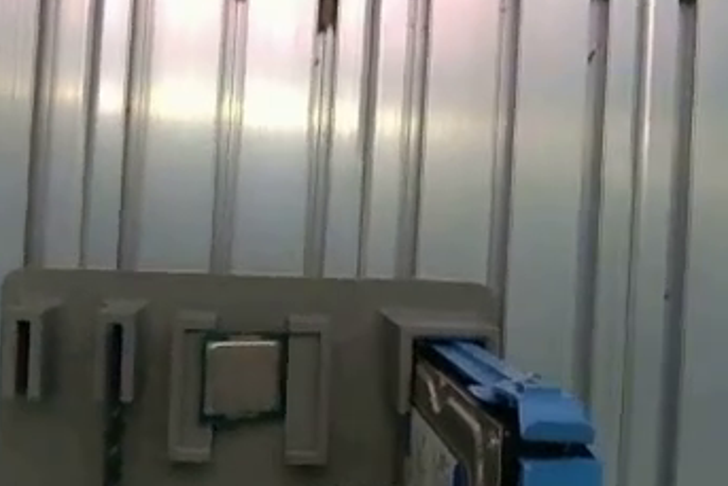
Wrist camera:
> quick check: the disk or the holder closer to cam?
disk
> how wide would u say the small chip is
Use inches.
1.2
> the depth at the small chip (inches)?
13.5
